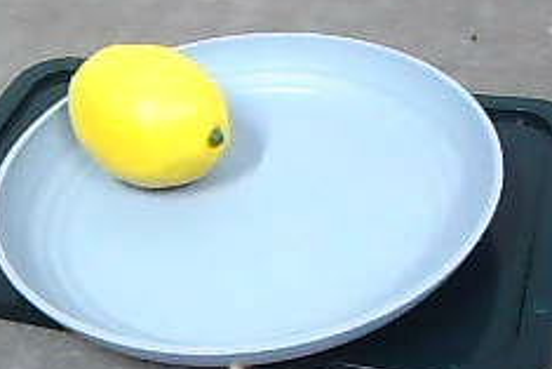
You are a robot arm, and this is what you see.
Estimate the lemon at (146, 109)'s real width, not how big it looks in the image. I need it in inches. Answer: roughly 2.5 inches
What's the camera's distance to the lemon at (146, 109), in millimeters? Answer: I'd estimate 408 millimeters.
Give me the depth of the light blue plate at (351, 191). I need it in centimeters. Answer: It's 42.2 centimeters away.
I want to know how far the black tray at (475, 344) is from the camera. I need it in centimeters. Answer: It's roughly 36.2 centimeters from the lens.
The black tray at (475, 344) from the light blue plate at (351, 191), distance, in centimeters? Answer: That's roughly 8.8 centimeters.
